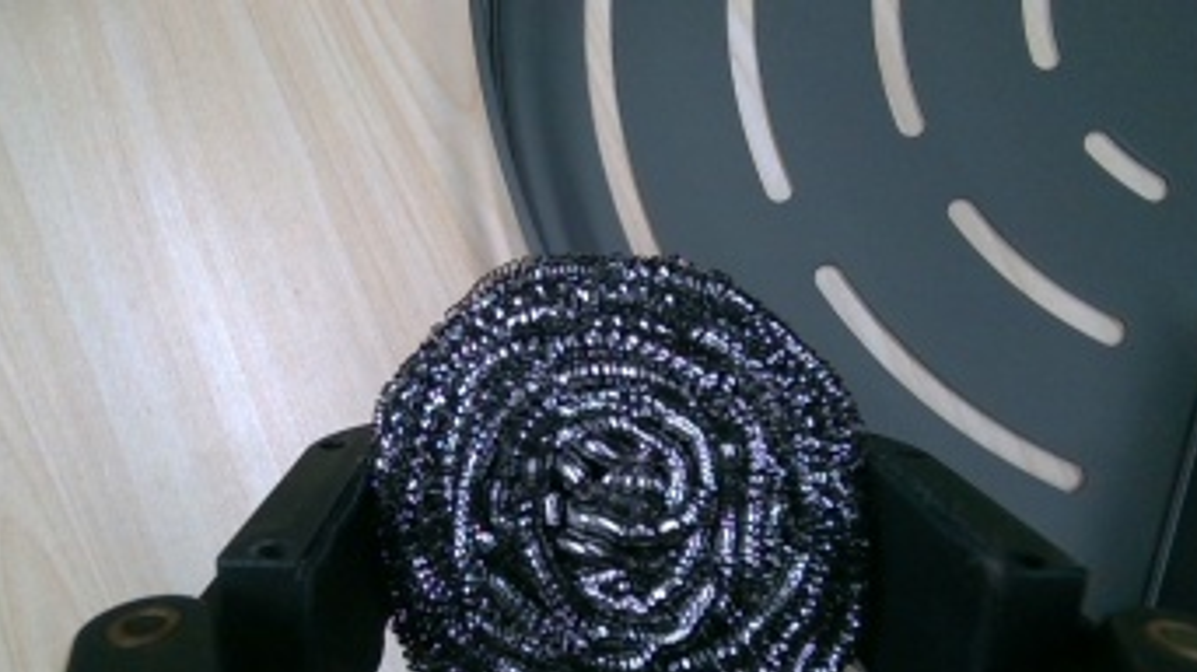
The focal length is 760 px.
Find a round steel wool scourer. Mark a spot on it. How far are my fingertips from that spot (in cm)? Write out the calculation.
Where the fingertips would meet: at (594, 463), depth ≈ 11.2 cm
Round steel wool scourer: at (621, 456), depth ≈ 8.0 cm
Forward = object depth − fingertip depth = 8.0 − 11.2 = -3.2 cm
Right of the fingertips ≈ 0.0 cm
Down from the fingertips ≈ -0.3 cm
Straight-line distance = √(forward² + right² + down²) = √((-3.2)² + 0.0² + (-0.3)²) = 3.2 cm
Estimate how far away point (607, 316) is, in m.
0.082
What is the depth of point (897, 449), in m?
0.089
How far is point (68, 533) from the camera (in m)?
0.215
